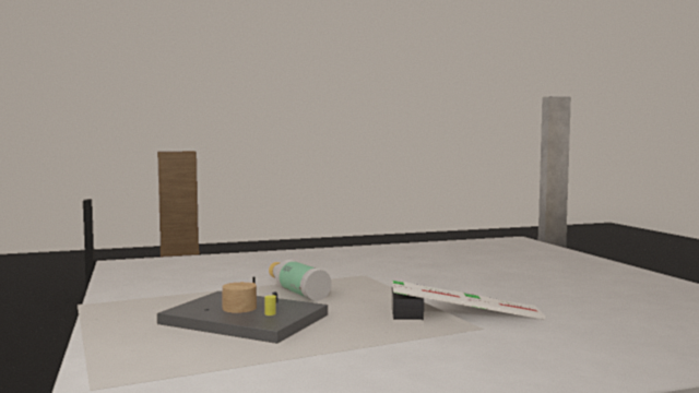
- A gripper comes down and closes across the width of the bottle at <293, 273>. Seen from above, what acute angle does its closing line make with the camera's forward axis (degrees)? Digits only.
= 55
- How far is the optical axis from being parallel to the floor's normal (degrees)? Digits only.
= 84
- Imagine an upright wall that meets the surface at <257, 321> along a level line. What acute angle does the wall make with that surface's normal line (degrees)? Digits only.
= 0
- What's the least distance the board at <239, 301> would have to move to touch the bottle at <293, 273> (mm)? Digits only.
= 49
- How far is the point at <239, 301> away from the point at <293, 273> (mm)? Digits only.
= 170
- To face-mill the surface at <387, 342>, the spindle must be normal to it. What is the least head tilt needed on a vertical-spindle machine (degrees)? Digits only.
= 1
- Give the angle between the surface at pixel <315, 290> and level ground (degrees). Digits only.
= 90
